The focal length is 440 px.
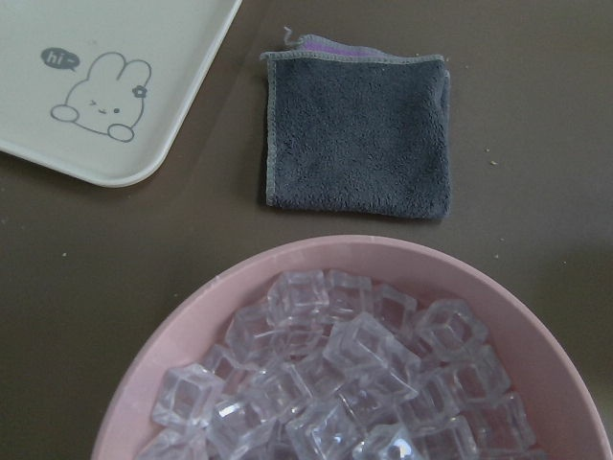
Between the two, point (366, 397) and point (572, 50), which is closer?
point (366, 397)

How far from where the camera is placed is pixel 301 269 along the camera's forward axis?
0.210m

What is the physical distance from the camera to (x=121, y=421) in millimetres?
170

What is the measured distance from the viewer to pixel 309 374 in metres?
0.214

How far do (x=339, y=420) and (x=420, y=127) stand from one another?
0.635ft

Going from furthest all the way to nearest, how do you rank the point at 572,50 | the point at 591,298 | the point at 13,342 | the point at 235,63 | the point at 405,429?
the point at 572,50
the point at 235,63
the point at 591,298
the point at 13,342
the point at 405,429

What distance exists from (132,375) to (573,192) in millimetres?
303

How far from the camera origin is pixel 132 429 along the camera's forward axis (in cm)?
17.9

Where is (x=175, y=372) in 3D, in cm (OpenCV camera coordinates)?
(-5.9, 6.4, 19.8)

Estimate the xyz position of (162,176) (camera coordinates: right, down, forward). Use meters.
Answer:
(-0.098, -0.035, 0.298)

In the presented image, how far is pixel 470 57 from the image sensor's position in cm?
33.9

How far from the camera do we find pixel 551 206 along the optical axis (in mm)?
308

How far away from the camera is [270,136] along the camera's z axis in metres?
0.299

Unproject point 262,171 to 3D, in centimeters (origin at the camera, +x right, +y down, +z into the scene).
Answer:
(-3.1, -3.9, 30.3)

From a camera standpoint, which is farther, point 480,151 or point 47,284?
point 480,151

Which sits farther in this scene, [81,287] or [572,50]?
[572,50]

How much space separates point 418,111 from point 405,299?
0.476 feet

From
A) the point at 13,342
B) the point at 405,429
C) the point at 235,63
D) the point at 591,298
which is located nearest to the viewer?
the point at 405,429

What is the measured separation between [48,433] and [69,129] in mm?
191

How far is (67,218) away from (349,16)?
25.1cm

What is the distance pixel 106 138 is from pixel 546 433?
305 millimetres

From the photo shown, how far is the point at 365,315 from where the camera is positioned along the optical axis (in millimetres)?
212

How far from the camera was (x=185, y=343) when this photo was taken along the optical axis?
7.71 inches
